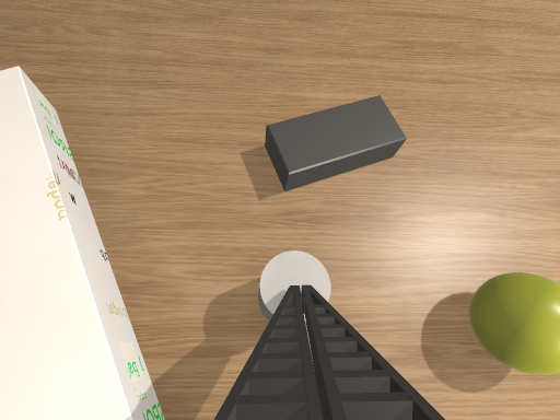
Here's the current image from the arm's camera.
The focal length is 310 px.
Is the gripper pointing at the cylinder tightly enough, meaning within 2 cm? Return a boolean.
True
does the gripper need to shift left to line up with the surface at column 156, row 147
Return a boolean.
True
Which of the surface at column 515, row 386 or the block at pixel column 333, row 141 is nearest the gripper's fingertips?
That's the block at pixel column 333, row 141.
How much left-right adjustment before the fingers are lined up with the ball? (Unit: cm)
About 11.6 cm to the right, I think.
